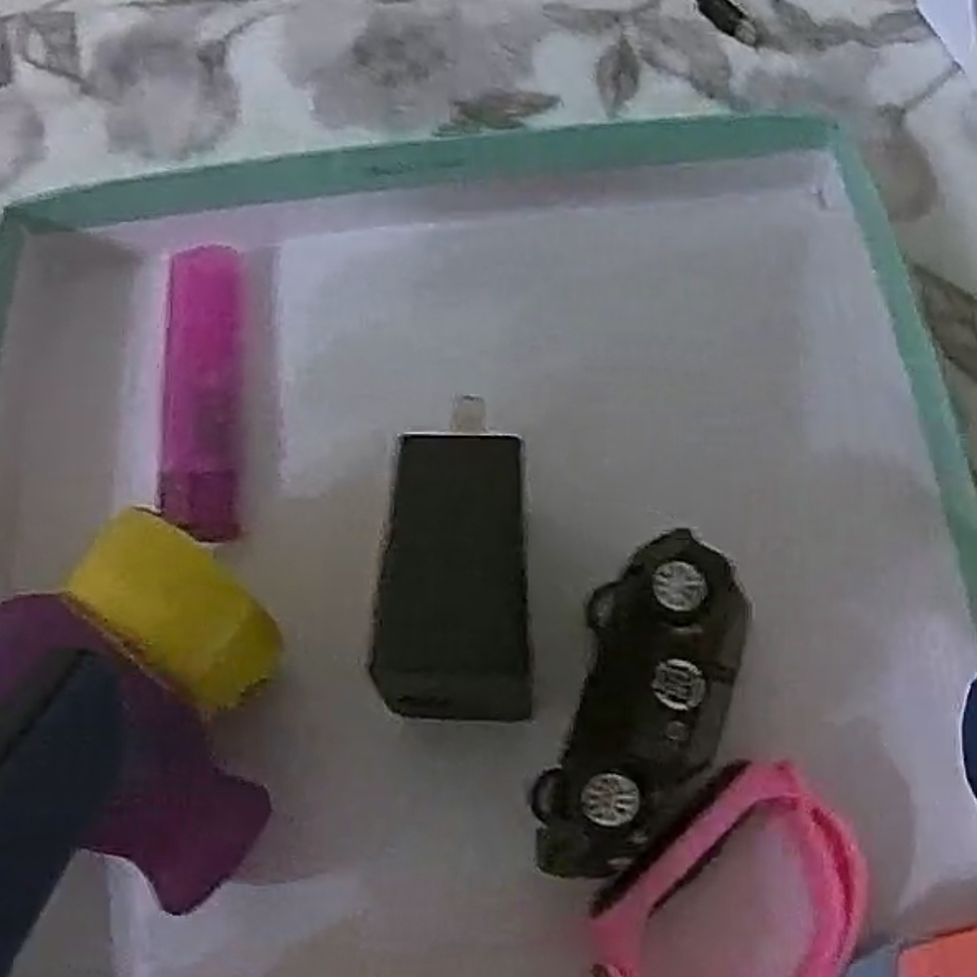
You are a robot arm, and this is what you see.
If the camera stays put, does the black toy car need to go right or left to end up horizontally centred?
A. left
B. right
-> A. left
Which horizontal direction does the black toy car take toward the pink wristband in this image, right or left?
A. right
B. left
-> A. right
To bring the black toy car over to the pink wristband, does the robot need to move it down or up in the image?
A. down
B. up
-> A. down
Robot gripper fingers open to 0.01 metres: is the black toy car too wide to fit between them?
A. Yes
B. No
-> A. Yes
